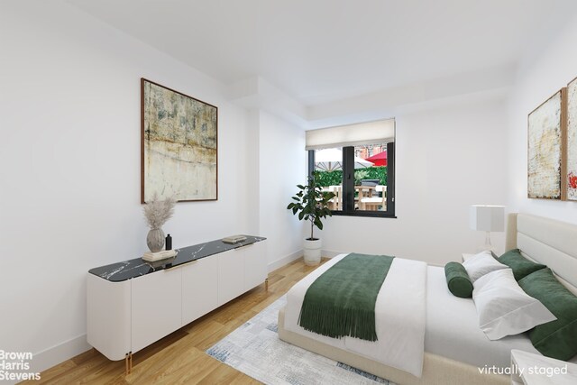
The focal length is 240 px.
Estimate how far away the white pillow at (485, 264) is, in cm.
208.8
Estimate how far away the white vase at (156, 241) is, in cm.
223.2
